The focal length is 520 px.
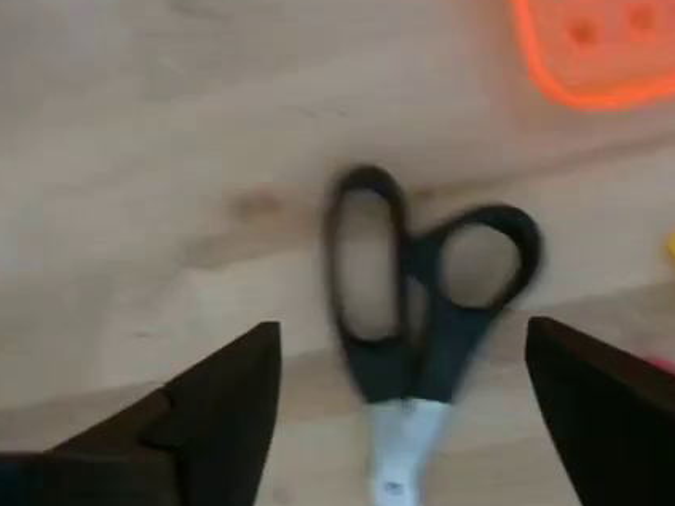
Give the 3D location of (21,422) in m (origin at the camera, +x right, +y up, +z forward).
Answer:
(-0.127, -0.068, 0.211)

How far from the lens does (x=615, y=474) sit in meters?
0.076

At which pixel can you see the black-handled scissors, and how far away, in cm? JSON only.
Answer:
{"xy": [422, 297], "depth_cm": 17.8}

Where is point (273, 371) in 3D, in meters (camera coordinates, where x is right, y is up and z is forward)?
(-0.012, -0.022, 0.098)

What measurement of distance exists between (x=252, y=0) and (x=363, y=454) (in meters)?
0.166

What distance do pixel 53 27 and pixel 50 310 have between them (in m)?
0.101

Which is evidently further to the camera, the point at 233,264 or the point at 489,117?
the point at 233,264

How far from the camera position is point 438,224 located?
175 millimetres

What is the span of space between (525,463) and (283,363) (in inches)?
3.90

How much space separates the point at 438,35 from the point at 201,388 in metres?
0.134

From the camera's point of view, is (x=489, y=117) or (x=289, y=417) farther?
(x=289, y=417)

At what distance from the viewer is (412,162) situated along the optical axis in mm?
171

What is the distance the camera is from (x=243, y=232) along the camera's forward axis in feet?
0.600

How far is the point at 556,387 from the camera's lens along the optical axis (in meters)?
0.093

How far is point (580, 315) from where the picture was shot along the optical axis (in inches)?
7.00

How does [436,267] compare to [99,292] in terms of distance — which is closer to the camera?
[436,267]

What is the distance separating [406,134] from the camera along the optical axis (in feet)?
0.556

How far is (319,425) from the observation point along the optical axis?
19.8cm
